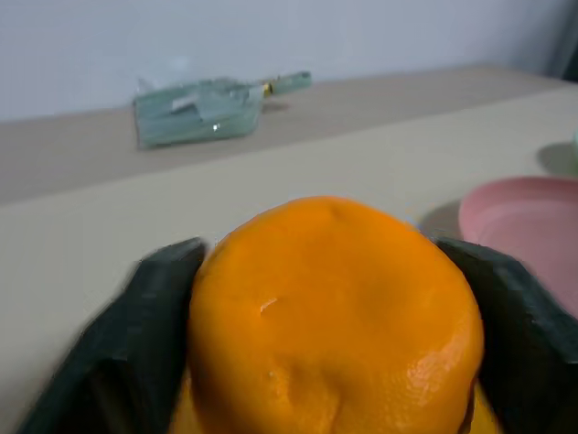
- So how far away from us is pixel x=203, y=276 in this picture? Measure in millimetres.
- 73 mm
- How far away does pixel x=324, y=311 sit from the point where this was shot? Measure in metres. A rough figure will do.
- 0.07 m
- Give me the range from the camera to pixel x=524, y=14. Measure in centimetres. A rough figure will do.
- 80 cm
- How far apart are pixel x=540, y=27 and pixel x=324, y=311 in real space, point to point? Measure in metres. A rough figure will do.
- 1.10 m
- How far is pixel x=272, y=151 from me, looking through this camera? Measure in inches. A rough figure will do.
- 13 in
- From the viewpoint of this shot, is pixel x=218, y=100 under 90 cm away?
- yes
